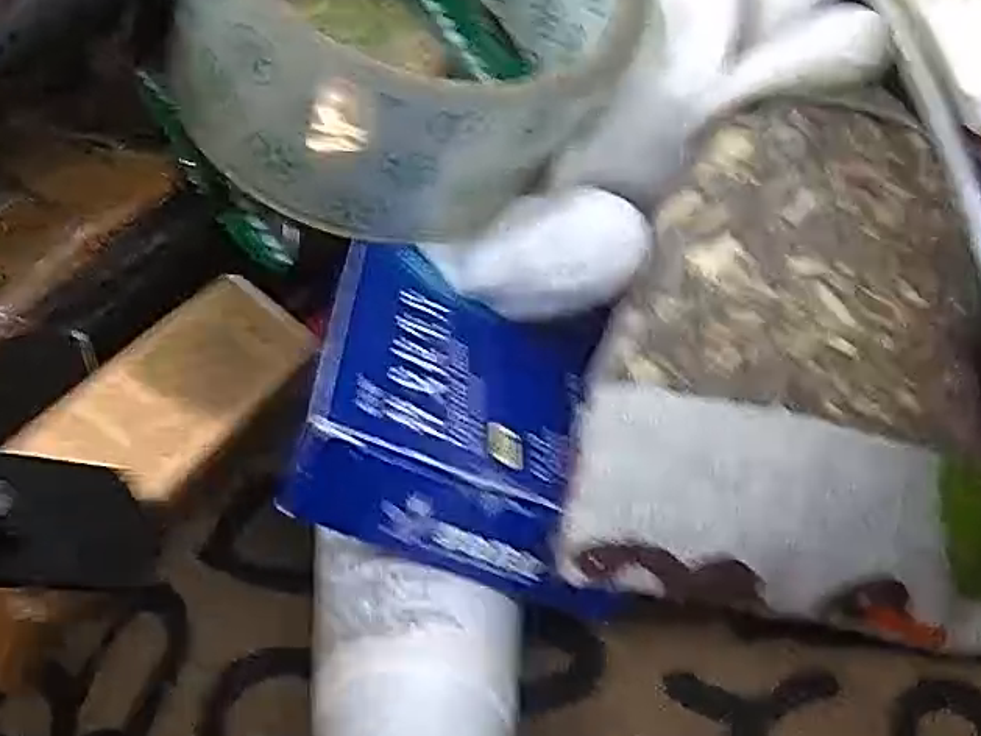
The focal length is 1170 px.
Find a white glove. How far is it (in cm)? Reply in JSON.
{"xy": [588, 225], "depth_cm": 21.2}
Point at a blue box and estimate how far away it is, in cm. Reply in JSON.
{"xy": [432, 428], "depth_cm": 19.7}
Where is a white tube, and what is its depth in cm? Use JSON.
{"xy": [417, 724], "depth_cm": 14.2}
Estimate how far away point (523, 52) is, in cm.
25.6
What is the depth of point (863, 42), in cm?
19.1
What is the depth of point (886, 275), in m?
0.18
